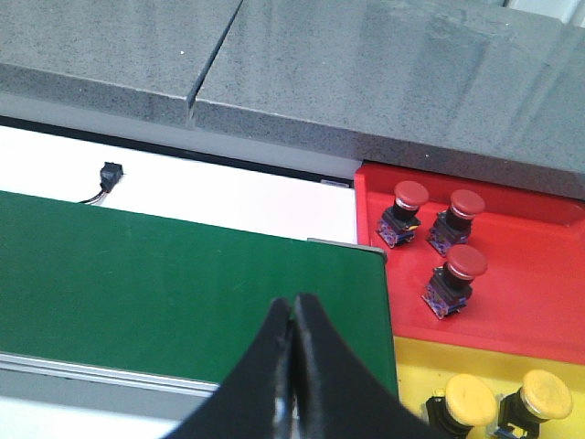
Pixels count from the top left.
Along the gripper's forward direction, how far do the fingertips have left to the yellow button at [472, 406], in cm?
I'd say 16 cm.

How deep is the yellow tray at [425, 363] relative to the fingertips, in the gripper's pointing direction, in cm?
Roughly 25 cm.

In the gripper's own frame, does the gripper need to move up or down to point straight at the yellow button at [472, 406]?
Shift down.

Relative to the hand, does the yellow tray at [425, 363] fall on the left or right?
Right for the yellow tray at [425, 363].

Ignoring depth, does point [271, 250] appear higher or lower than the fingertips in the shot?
In the shot, point [271, 250] appears higher than the fingertips.

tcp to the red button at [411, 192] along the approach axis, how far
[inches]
Roughly 15 in ahead of the tips.

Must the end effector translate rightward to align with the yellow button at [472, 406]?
Yes

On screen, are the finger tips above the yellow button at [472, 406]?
Yes.

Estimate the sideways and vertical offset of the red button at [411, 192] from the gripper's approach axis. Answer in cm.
Move 13 cm right and 8 cm down.

